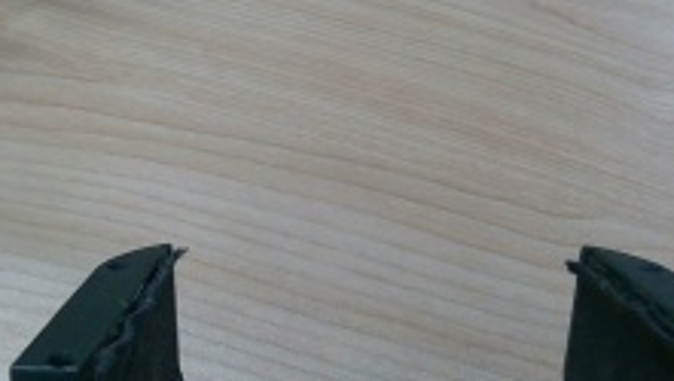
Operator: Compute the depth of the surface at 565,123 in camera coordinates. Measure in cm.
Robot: 21.5 centimetres.
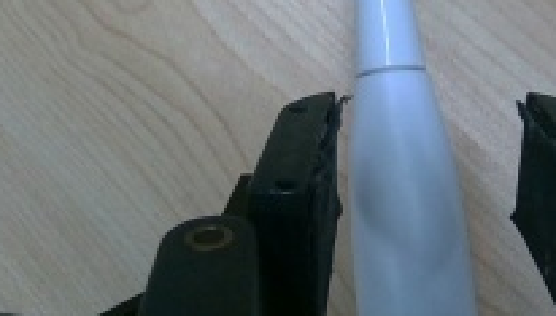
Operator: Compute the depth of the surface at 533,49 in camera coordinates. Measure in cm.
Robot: 13.3 centimetres.
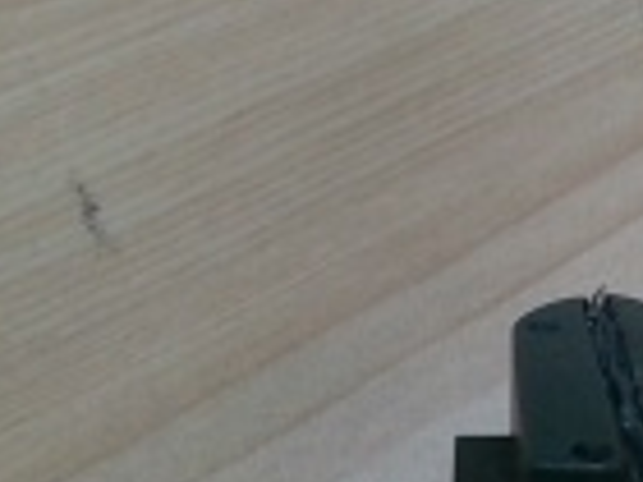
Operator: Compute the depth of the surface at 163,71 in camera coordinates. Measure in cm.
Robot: 18.9 centimetres.
